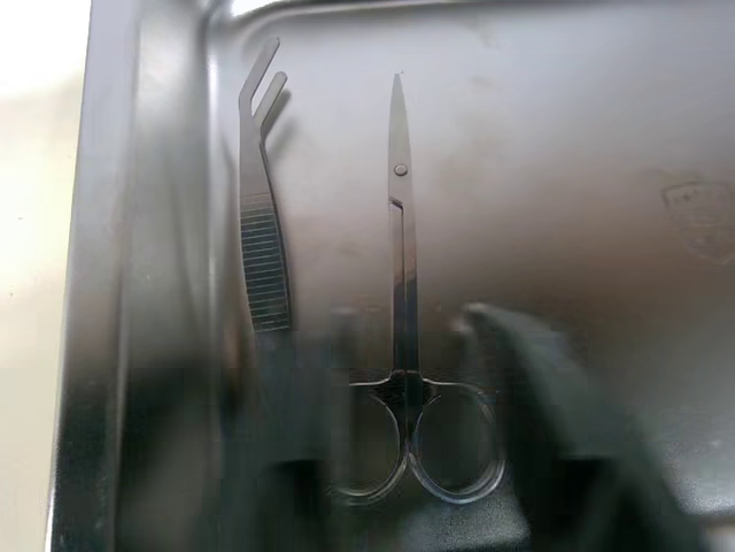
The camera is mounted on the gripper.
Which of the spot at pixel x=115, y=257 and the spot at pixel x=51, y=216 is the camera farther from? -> the spot at pixel x=51, y=216
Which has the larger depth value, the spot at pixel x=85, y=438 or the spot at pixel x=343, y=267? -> the spot at pixel x=343, y=267
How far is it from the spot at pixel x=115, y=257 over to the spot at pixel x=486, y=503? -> 9.3 cm
